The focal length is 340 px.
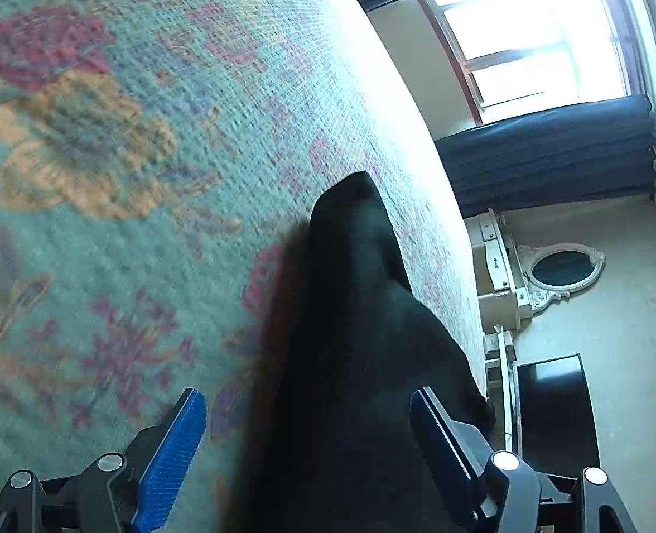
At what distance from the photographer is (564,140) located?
7.277ft

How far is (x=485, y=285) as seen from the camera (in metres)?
2.237

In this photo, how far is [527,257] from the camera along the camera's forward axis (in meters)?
2.685

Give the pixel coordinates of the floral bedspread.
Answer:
(83,154)

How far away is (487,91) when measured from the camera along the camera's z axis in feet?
7.903

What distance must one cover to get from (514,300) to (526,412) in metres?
0.788

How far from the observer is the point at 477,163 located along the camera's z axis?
8.540 ft

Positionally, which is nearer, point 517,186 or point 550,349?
point 550,349

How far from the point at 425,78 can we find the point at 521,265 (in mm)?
1750

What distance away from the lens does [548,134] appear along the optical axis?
2238mm

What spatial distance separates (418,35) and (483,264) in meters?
1.858

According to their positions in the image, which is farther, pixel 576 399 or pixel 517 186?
pixel 517 186

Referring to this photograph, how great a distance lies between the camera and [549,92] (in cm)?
223.3

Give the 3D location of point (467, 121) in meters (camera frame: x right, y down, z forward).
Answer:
(1.201, -1.270, 2.587)

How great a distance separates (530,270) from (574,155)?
112.6 centimetres

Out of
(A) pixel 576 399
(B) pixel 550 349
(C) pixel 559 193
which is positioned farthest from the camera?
(C) pixel 559 193

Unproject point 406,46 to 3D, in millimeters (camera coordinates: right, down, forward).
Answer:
(645, -1763, 2253)

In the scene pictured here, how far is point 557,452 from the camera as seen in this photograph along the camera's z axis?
1.329m
